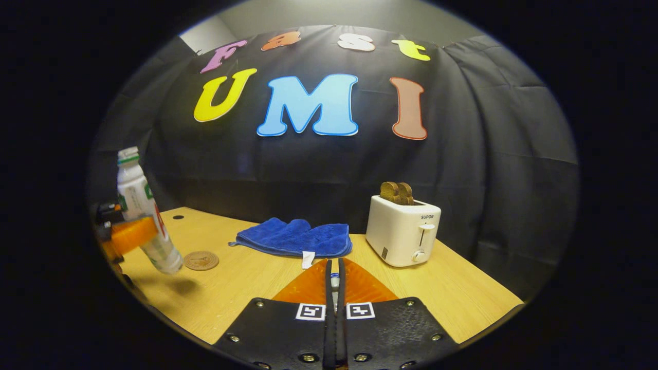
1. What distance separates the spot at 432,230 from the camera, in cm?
29.8 cm.
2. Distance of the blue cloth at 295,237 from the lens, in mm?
408 mm.
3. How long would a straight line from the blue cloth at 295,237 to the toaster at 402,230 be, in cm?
26.7 cm.
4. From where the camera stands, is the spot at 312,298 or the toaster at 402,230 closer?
The spot at 312,298.
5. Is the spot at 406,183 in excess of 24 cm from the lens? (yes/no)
Yes.
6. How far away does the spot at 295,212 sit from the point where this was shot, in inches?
22.4 in.
